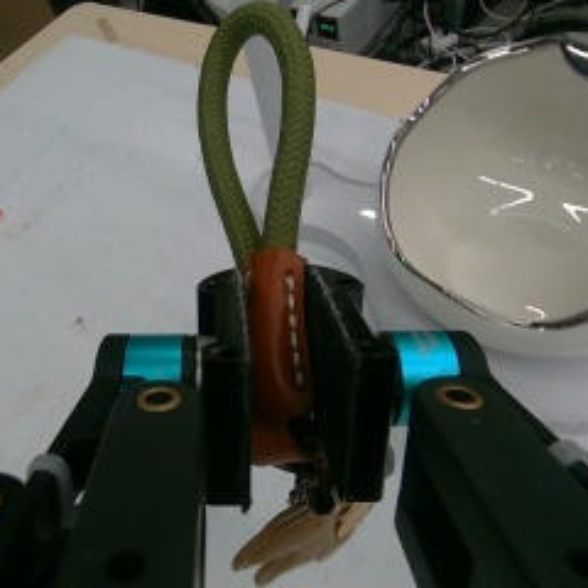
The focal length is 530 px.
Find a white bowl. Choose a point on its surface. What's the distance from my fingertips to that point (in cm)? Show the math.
Where the fingertips would meet: pixel (261, 334), depth: about 11.2 cm
White bowl: pixel (559, 197), depth: about 26.3 cm
Forward = object depth - fingertip depth = 26.3 - 11.2 = 15.1 cm
Right of the fingertips: about 16.1 cm
Down from the fingertips: about -5.7 cm
Straight-line distance = sqrt(forward^2 + right^2 + down^2) = sqrt(15.1^2 + 16.1^2 + (-5.7)^2) = 22.8 cm
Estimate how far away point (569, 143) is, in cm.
24.5
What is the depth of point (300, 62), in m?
0.11
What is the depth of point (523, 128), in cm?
25.1
